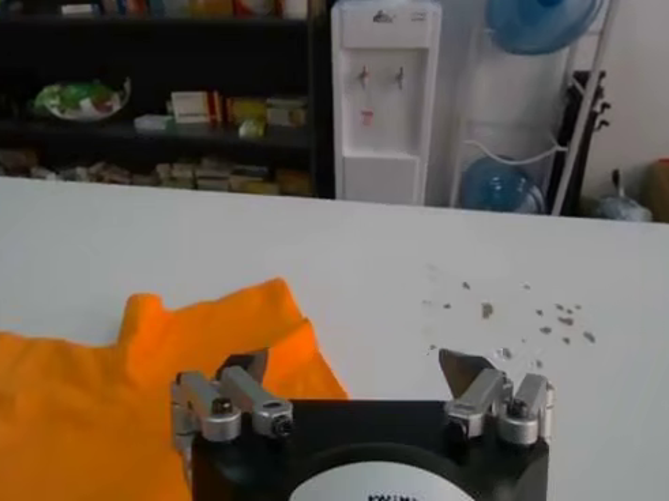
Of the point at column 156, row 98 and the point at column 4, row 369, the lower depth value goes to the point at column 4, row 369.
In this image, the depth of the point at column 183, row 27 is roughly 1.629 m.
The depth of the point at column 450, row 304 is 0.341 m.
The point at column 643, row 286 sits 0.352 m from the camera.
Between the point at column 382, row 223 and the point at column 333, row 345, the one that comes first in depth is the point at column 333, row 345.
